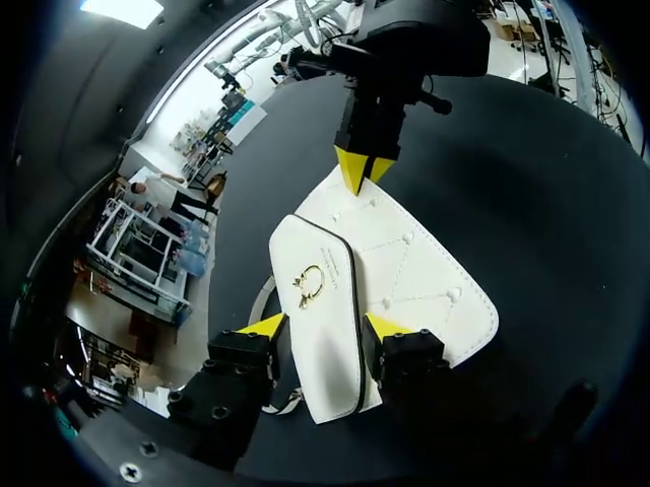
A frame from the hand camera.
depth at the bag at (x=416, y=274)	118 millimeters
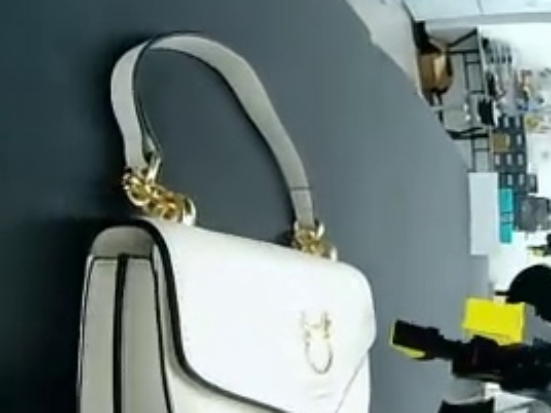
depth at the bag at (x=241, y=393)	154 millimeters
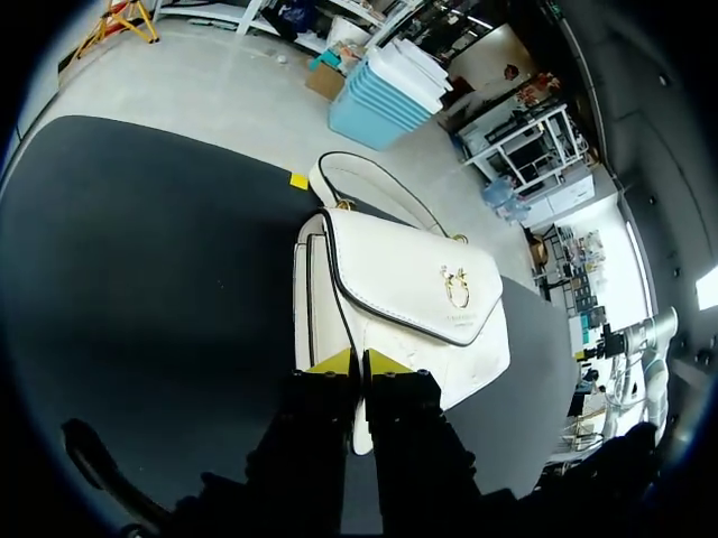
depth at the spot at (x=281, y=232)	176 millimeters
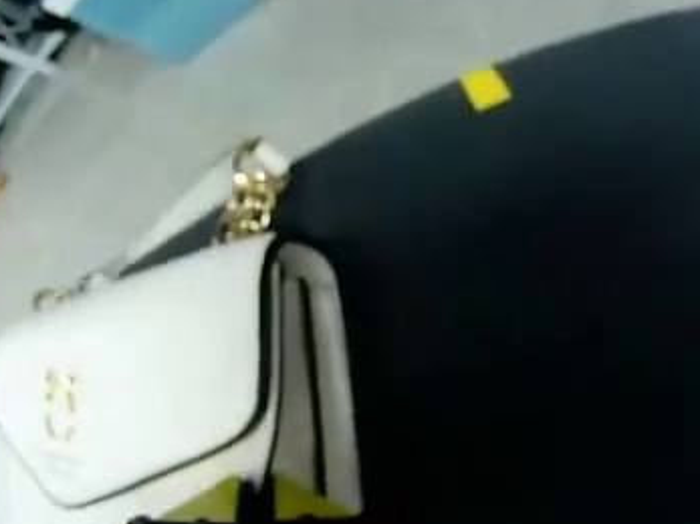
depth at the spot at (x=33, y=218)	1894 millimeters
